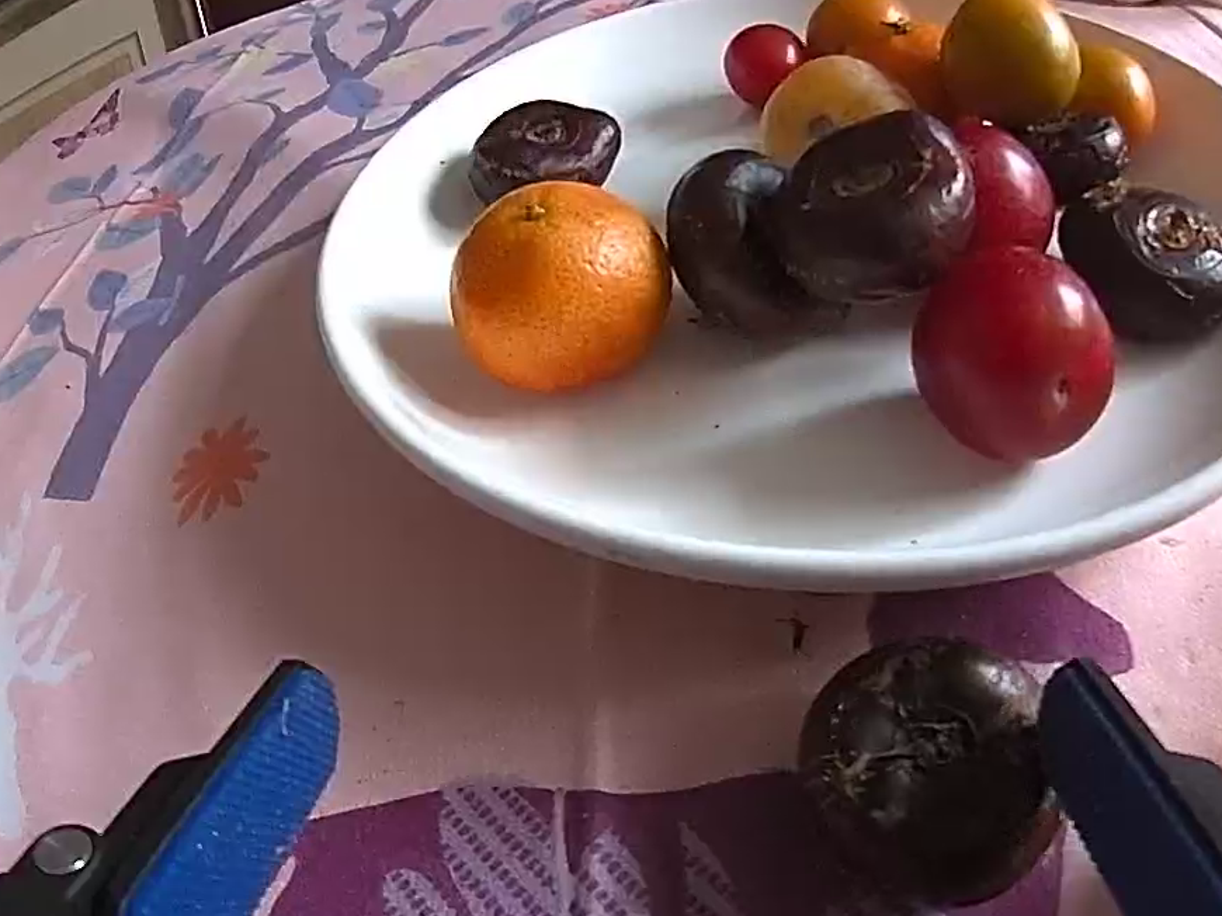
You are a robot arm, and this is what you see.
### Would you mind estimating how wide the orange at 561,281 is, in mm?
It's about 45 mm across.

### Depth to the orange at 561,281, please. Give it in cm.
Somewhere near 16.4 cm.

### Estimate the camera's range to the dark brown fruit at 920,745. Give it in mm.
Approximately 111 mm.

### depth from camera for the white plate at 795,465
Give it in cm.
16.7 cm or so.

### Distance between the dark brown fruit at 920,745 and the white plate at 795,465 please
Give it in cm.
Roughly 6.8 cm in a straight line.

